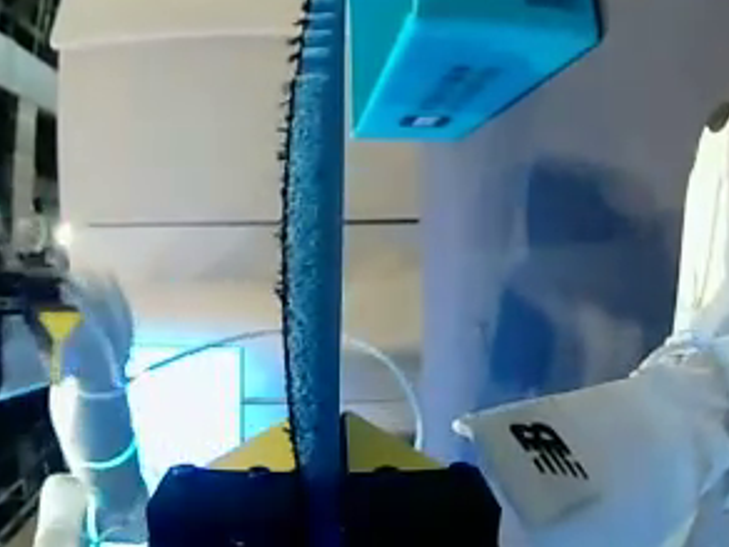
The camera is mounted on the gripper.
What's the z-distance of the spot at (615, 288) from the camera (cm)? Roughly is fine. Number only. 34
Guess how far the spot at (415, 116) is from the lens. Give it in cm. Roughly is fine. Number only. 55
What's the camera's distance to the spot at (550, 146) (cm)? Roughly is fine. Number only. 42
